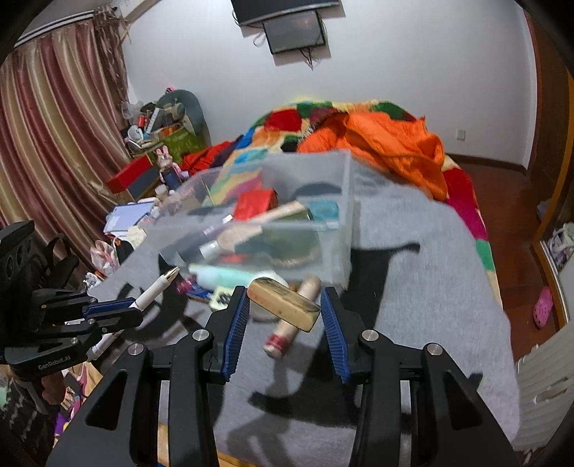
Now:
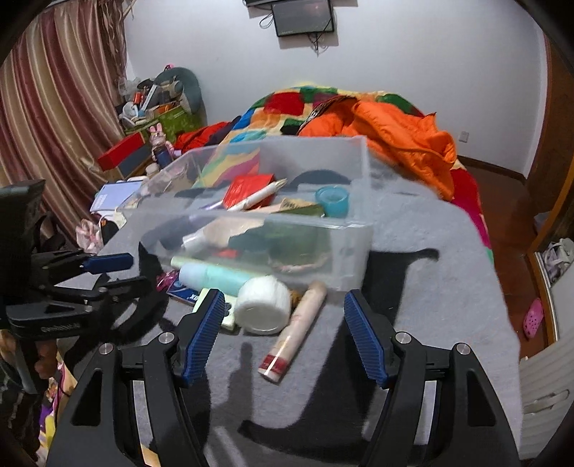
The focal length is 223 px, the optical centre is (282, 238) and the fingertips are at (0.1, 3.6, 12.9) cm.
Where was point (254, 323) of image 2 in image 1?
[260, 312]
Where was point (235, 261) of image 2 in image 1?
[241, 264]
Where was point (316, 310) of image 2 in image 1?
[312, 298]
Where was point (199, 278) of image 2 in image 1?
[214, 280]
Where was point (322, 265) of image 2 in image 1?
[313, 261]
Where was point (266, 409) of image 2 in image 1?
[271, 381]
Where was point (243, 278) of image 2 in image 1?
[249, 277]
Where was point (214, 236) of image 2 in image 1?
[225, 244]
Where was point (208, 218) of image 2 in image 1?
[219, 230]
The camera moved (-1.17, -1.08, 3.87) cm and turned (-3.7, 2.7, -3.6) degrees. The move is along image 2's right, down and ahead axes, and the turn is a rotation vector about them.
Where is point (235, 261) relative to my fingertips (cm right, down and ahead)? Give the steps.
In image 1: (241, 264)
Lens distortion: small
Corrected for the turn = (241, 264) rotated by (3.7, -2.7, 3.6) degrees = (229, 247)
Shift in y = 247 − 261 = -14 px
Pixels from centre = 247 − 238 = 9 px
Depth = (focal length × move down − pixels from centre × move ahead) ÷ shift = (223 × (-1.08) − 9 × 3.87) ÷ (-14) = (-240.84 − 34.83) ÷ (-14) = -275.67 ÷ (-14) = 19.7 cm
Right of the camera = (x − centre x) × depth ÷ focal length = (235 − 282) × 19.7 ÷ 223 = -4.2 cm
Down from the camera = (y − centre y) × depth ÷ focal length = (261 − 238) × 19.7 ÷ 223 = 2.0 cm
Offset = (right, down, depth) − fingertips = (-4.2, 2.0, 19.7) − (0.1, 3.6, 12.9) = (-4.3, -1.6, 6.8) cm
If I closed now, would that point be between the fingertips? no
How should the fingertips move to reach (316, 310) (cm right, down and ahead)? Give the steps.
In image 1: (312, 298)
Lens distortion: small
Corrected for the turn = (312, 298) rotated by (3.7, -2.7, 3.6) degrees = (298, 284)
Shift in y = 284 − 310 = -26 px
Pixels from centre = 284 − 238 = 46 px
Depth = (focal length × move down − pixels from centre × move ahead) ÷ shift = (223 × (-1.08) − 46 × 3.87) ÷ (-26) = (-240.84 − 178.02) ÷ (-26) = -418.86 ÷ (-26) = 16.1 cm
Right of the camera ≈ 2.6 cm
Down from the camera ≈ 5.4 cm
Offset = (right, down, depth) − fingertips = (2.6, 5.4, 16.1) − (0.1, 3.6, 12.9) = (2.5, 1.8, 3.2) cm
If I closed now, would that point be between the fingertips? no
